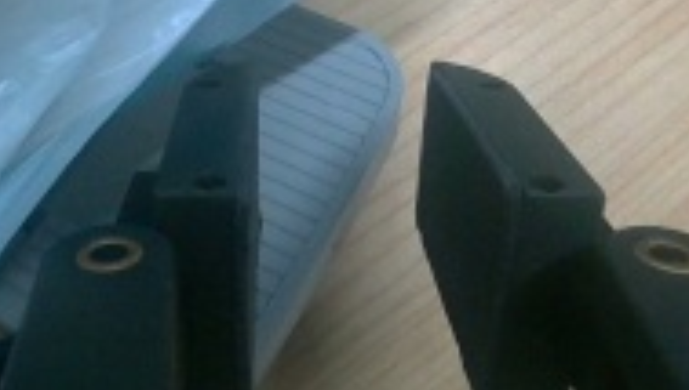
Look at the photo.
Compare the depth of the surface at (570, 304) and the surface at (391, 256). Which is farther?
Looks like the surface at (391, 256).
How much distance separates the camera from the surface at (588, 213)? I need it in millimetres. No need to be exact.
About 77 millimeters.
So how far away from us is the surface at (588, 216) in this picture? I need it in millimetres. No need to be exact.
77 millimeters from the camera.
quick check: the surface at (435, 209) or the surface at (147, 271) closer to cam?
The surface at (147, 271), it seems.
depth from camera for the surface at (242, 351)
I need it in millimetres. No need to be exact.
The surface at (242, 351) sits about 78 millimeters away.
